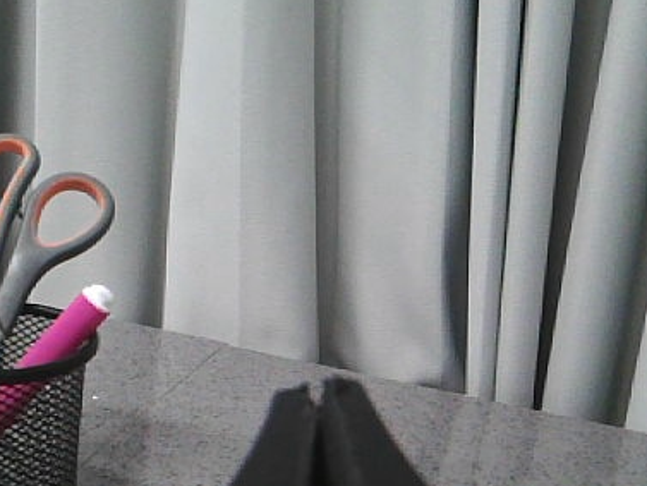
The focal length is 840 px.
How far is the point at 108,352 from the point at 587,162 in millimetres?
366

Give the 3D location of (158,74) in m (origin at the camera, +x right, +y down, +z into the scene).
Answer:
(-0.133, -0.135, 0.673)

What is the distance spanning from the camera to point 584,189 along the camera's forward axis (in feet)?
1.936

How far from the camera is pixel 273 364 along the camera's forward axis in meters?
0.625

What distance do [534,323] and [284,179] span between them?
0.694ft

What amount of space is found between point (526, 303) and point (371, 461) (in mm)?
535

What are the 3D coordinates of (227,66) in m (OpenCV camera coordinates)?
(-0.071, -0.130, 0.615)

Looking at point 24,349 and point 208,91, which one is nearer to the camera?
point 24,349

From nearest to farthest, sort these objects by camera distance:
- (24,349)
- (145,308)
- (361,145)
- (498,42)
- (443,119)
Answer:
(24,349), (498,42), (443,119), (361,145), (145,308)

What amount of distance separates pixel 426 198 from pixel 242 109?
15.3cm

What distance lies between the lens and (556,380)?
24.42 inches

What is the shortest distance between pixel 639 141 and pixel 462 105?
0.122 meters

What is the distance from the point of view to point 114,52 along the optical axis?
0.653 metres

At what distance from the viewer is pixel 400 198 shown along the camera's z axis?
2.118 ft

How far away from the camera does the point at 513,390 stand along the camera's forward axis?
623 millimetres

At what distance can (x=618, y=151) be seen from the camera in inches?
22.64

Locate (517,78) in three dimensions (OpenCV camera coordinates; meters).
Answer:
(0.135, -0.114, 0.581)

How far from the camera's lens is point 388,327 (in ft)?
2.206

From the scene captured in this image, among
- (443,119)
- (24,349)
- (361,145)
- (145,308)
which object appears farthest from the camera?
(145,308)

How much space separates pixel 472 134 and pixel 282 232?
0.159 metres

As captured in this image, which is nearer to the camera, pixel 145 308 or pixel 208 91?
pixel 208 91

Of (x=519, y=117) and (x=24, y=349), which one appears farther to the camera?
(x=519, y=117)

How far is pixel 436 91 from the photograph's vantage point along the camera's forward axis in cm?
60.5
